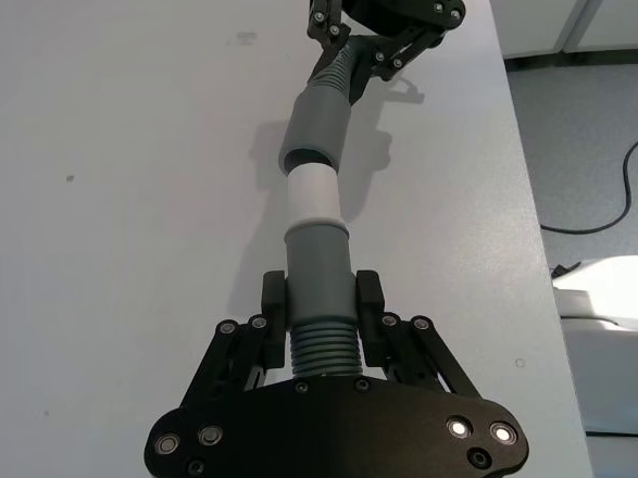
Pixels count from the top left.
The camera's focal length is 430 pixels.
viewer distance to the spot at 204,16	38.5 centimetres
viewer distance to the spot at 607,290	69.3 centimetres
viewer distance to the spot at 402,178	30.4 centimetres
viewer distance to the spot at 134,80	35.6 centimetres
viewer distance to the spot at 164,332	25.5 centimetres
